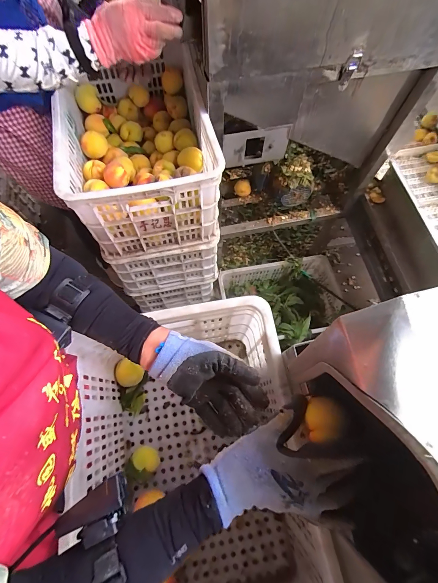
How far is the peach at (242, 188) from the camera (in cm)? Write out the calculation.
Edges: (242, 179), (242, 197)
Actual size ≈ 7.9 cm
Size in pixels = 197 − 179 = 18 px
Focal length ≈ 290 px
Distance from the camera = focal length × actual size ÷ size in pixels = 290 × 7.9 ÷ 18 = 127.3 cm
